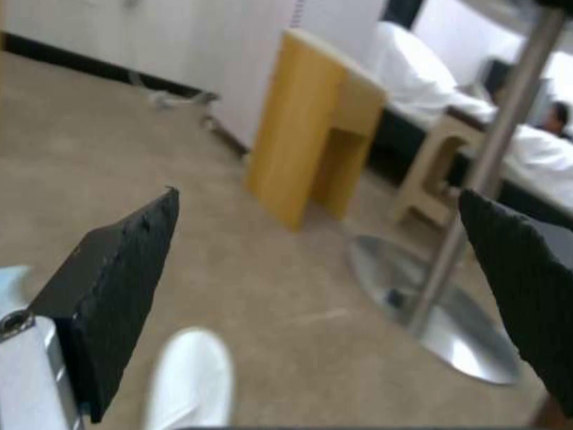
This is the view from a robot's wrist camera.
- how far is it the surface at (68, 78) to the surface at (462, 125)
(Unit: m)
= 1.611
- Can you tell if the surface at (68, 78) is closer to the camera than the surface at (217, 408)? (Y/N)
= N.
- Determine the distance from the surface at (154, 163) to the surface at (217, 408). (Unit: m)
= 0.700
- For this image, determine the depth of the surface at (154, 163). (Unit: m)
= 1.030
